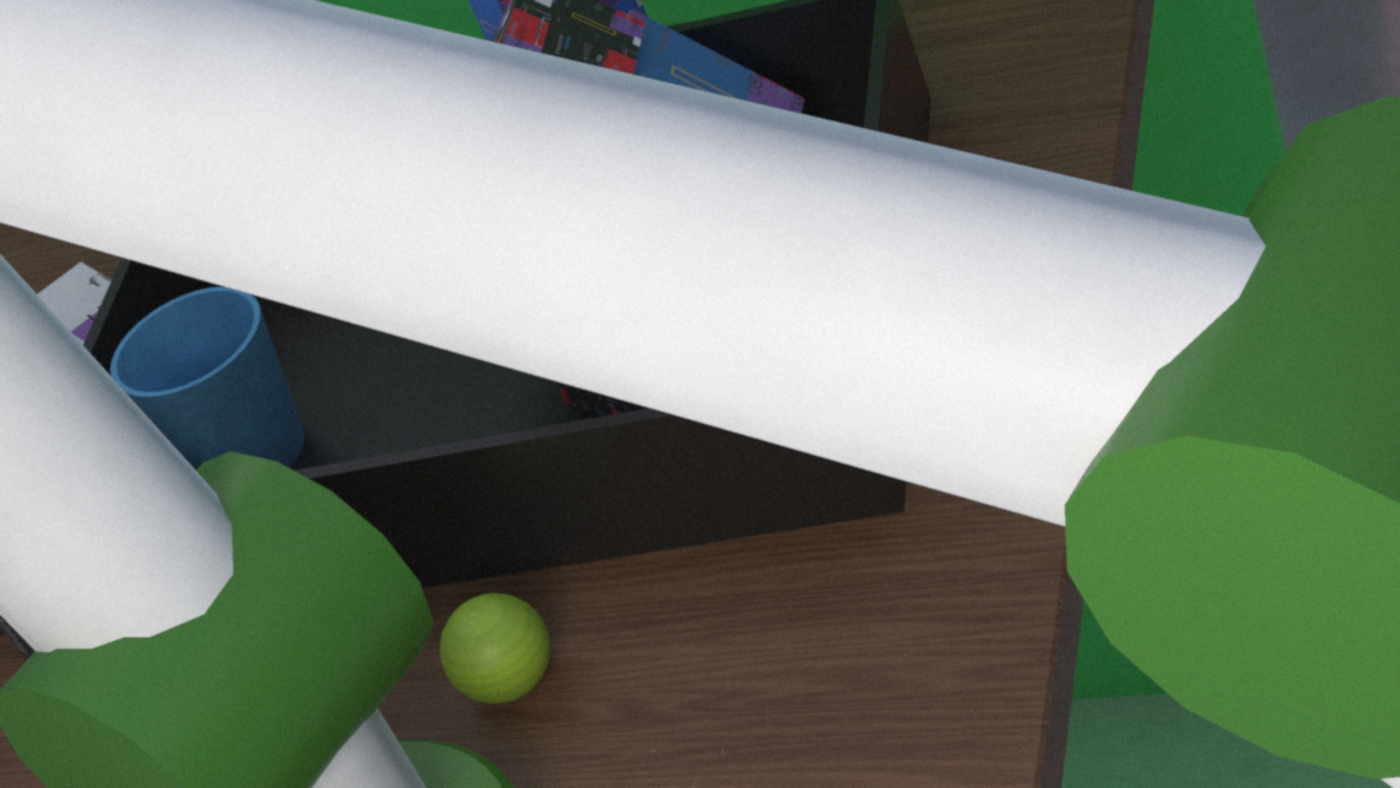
Judging by eye, the cup at pixel (222, 398) is 45.5 inches from the camera.
Checking the spot at pixel (269, 100) against the ball at pixel (495, 648), the one with less depth is the spot at pixel (269, 100).
The distance from the camera to the spot at pixel (279, 389) comes out to 46.7 inches.
Comparing the spot at pixel (352, 705) and the spot at pixel (658, 520), the more distant object is the spot at pixel (658, 520).
Along the camera's viewing axis, the spot at pixel (369, 508) is 42.5 inches out.
